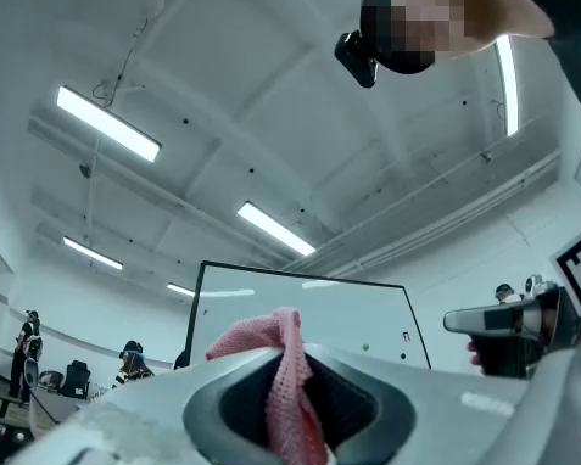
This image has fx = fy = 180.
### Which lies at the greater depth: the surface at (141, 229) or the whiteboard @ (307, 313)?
The surface at (141, 229).

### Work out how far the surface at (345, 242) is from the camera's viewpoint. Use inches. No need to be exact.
122 inches.

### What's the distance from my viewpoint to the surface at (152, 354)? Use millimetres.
3045 millimetres.

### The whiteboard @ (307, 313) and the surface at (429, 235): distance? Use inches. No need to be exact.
90 inches.

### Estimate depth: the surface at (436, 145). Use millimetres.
2225 millimetres.

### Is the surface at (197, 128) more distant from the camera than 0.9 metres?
Yes.

